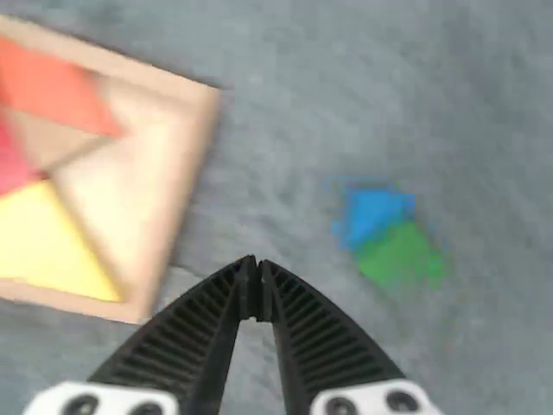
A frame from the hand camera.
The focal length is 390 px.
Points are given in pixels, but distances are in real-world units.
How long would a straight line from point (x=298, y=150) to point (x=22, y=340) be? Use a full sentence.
In the real scene, point (x=298, y=150) and point (x=22, y=340) are separated by 0.172 metres, point to point.
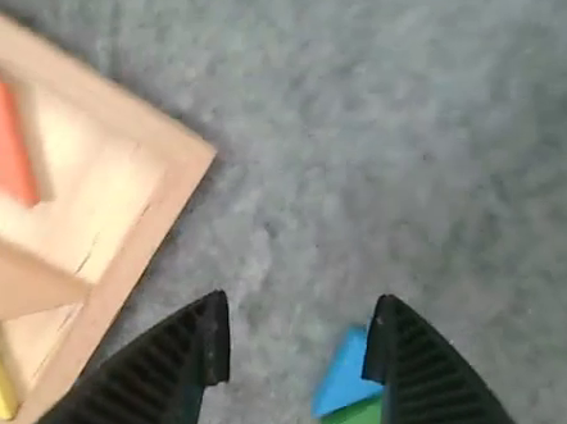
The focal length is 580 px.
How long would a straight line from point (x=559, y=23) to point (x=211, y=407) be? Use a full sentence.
In the real scene, point (x=559, y=23) and point (x=211, y=407) are separated by 0.177 metres, point to point.
